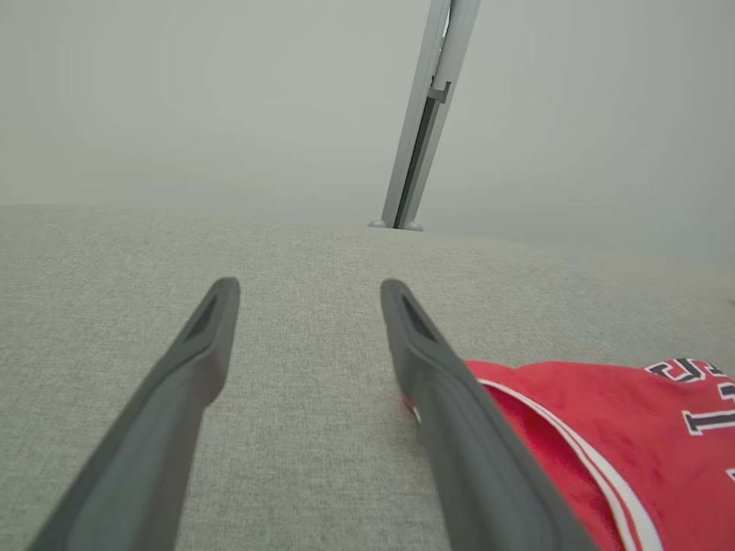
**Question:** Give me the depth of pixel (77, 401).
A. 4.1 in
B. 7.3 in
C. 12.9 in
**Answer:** B.

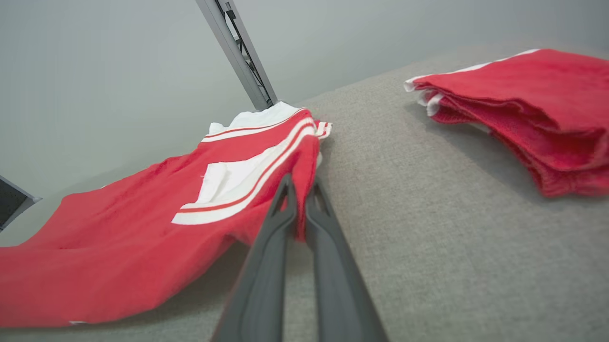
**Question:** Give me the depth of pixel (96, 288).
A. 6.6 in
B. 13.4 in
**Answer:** A.

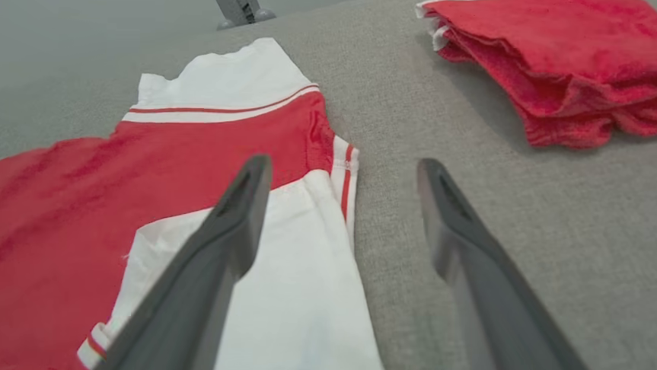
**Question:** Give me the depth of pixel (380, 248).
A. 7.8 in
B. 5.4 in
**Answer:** A.

